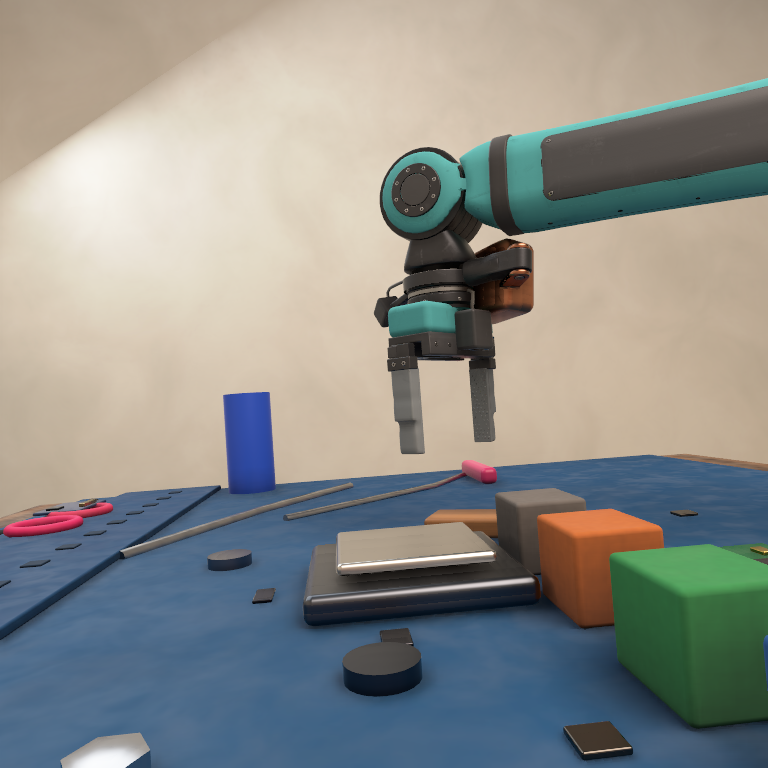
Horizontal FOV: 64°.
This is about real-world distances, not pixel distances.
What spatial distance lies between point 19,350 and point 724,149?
2.105m

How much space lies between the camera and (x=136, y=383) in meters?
2.007

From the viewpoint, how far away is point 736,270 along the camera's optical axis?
2184 millimetres

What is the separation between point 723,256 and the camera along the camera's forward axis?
2183 mm

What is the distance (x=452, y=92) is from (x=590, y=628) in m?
2.151

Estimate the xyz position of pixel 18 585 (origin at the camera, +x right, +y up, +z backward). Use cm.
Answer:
(-27.5, -15.2, -45.7)

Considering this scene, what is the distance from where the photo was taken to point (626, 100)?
2.180 meters

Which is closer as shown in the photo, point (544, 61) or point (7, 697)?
point (7, 697)

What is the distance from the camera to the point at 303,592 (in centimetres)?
41.6

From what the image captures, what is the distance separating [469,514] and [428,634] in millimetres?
244

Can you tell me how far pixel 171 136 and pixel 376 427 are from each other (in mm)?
1200

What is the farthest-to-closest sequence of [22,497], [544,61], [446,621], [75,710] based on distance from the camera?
[544,61], [22,497], [446,621], [75,710]

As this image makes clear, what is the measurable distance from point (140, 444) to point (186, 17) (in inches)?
57.24

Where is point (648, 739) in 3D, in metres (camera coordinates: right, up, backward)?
(0.093, -0.125, -0.214)

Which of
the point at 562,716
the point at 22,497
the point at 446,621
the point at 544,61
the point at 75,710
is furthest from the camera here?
the point at 544,61

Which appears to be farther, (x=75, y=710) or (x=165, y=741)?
(x=75, y=710)

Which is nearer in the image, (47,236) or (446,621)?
(446,621)

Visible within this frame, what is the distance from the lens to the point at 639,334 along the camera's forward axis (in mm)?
2146

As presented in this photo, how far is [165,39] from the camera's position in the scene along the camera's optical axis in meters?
2.062

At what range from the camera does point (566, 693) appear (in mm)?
250

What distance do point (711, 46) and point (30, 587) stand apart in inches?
105.08

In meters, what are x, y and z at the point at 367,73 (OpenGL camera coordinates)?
(-0.057, 1.077, -2.111)

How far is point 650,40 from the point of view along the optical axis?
2.196m
